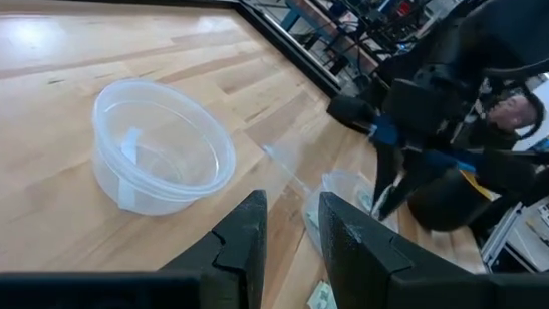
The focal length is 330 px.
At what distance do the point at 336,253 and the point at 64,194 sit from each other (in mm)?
195

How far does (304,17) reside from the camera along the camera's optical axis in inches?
65.14

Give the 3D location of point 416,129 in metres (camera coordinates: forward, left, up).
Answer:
(0.277, -0.120, 0.021)

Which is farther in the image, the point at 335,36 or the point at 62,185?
the point at 335,36

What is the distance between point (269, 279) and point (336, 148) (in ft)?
1.076

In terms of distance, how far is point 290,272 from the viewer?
292mm

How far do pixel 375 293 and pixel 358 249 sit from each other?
0.010 metres

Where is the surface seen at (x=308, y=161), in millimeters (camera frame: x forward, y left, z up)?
(458, -47, -9)

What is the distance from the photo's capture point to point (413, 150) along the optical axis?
1.020 feet

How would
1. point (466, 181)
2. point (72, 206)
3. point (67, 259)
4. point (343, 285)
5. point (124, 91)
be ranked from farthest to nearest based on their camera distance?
point (466, 181) → point (124, 91) → point (72, 206) → point (67, 259) → point (343, 285)

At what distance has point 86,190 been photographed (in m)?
0.219

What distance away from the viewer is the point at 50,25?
1.005ft

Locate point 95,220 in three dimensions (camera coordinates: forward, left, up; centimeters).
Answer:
(21.0, 11.7, -4.3)

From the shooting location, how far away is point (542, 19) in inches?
8.86

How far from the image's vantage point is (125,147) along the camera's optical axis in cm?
26.1

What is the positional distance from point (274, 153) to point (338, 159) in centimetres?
15.8

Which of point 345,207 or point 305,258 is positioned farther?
point 305,258

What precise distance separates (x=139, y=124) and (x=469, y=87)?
0.953 ft

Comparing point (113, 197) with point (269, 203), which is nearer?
point (113, 197)

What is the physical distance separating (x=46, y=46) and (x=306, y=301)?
0.322 m

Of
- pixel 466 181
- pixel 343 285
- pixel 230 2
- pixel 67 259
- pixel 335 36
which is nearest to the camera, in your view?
pixel 343 285

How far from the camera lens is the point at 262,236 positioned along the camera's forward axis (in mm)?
87

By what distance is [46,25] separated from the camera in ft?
0.994
